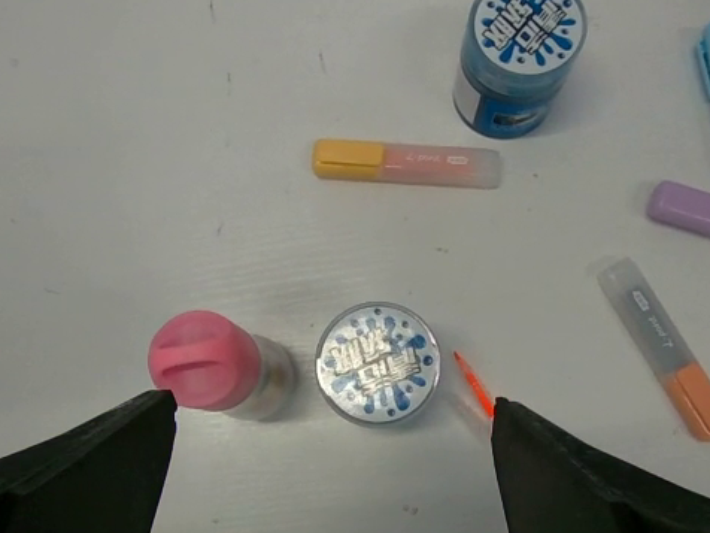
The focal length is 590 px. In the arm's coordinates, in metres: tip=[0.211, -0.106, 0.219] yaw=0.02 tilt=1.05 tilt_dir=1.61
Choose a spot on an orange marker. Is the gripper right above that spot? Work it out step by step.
Orange marker: at (709, 420)
Spot straight below the gripper: (350, 424)
Offset right in the picture ≈ 0.204 m
Offset up in the picture ≈ 0.006 m
Picture right, in the arm's axes = (cos(yaw), sin(yaw)) = (cos(0.02), sin(0.02)) = (1.000, 0.020)
Picture up, in the arm's axes = (-sin(yaw), cos(yaw)) = (-0.020, 1.000)
Move = offset right * picture right + offset up * picture up = 0.204 * (1.000, 0.020) + 0.006 * (-0.020, 1.000) = (0.204, 0.010) m
Goal = tip + move = (0.211, -0.106) + (0.204, 0.010) = (0.415, -0.096) m
Length of the move = sqrt(0.204^2 + 0.010^2) = 0.204 m
Lined up (within 0.02 m)? 0.204 >= 0.02, so no
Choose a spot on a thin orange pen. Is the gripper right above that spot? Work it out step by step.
Thin orange pen: at (478, 388)
Spot straight below the gripper: (350, 424)
Offset right in the picture ≈ 0.073 m
Offset up in the picture ≈ 0.024 m
Picture right, in the arm's axes = (cos(yaw), sin(yaw)) = (cos(0.02), sin(0.02)) = (1.000, 0.020)
Picture up, in the arm's axes = (-sin(yaw), cos(yaw)) = (-0.020, 1.000)
Move = offset right * picture right + offset up * picture up = 0.073 * (1.000, 0.020) + 0.024 * (-0.020, 1.000) = (0.073, 0.025) m
Goal = tip + move = (0.211, -0.106) + (0.073, 0.025) = (0.284, -0.081) m
Length of the move = sqrt(0.073^2 + 0.025^2) = 0.077 m
Lined up (within 0.02 m)? 0.077 >= 0.02, so no
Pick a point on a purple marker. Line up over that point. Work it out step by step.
Purple marker: at (706, 214)
Spot straight below the gripper: (350, 424)
Offset right in the picture ≈ 0.210 m
Offset up in the picture ≈ 0.128 m
Picture right, in the arm's axes = (cos(yaw), sin(yaw)) = (cos(0.02), sin(0.02)) = (1.000, 0.020)
Picture up, in the arm's axes = (-sin(yaw), cos(yaw)) = (-0.020, 1.000)
Move = offset right * picture right + offset up * picture up = 0.210 * (1.000, 0.020) + 0.128 * (-0.020, 1.000) = (0.207, 0.132) m
Goal = tip + move = (0.211, -0.106) + (0.207, 0.132) = (0.418, 0.026) m
Length of the move = sqrt(0.207^2 + 0.132^2) = 0.246 m
Already lined up (within 0.02 m)? 0.246 >= 0.02, so no
